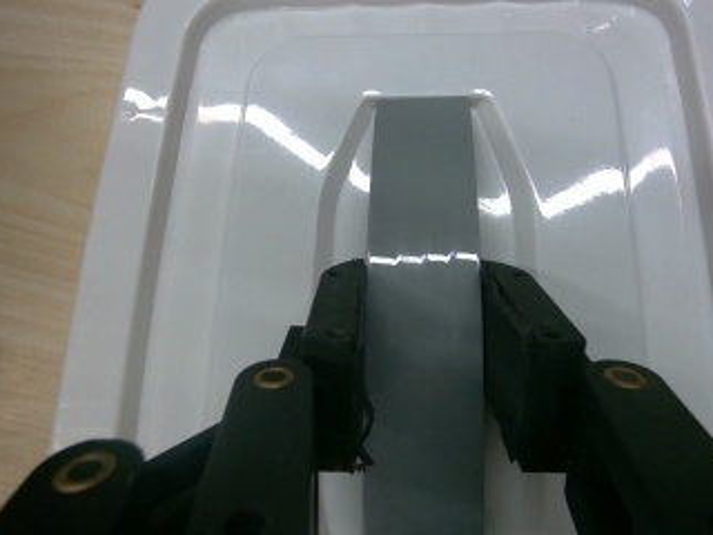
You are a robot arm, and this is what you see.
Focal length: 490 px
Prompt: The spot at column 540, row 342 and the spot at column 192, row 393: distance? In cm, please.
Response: 8.9 cm

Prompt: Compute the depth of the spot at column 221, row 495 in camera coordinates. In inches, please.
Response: 1.9 in

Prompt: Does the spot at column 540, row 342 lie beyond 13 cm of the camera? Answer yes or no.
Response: no

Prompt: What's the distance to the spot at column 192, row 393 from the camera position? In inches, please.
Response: 4.9 in

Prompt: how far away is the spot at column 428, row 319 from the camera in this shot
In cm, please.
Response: 9.0 cm

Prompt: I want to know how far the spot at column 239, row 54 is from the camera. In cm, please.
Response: 14.3 cm

